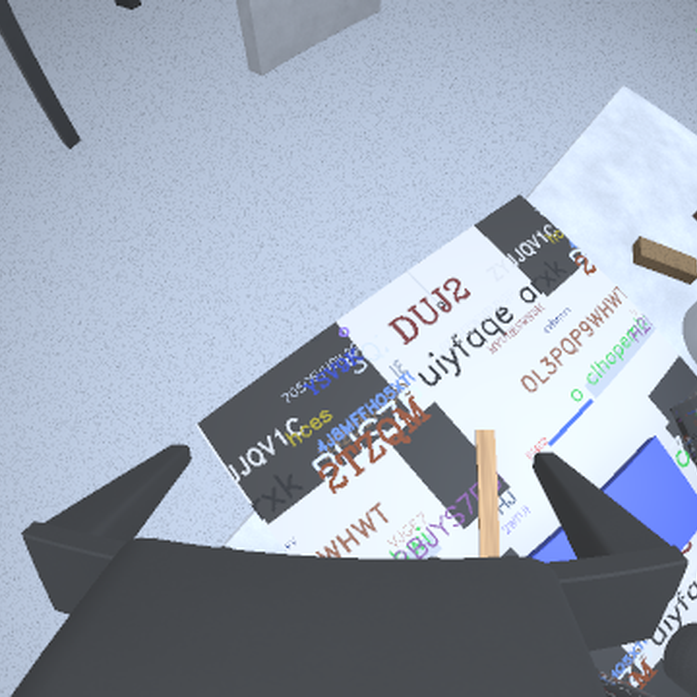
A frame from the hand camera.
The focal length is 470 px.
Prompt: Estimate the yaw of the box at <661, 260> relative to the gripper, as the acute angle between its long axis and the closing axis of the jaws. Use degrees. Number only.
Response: 14

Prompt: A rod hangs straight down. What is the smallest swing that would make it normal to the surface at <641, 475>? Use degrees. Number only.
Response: 0

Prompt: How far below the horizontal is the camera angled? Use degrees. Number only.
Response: 68

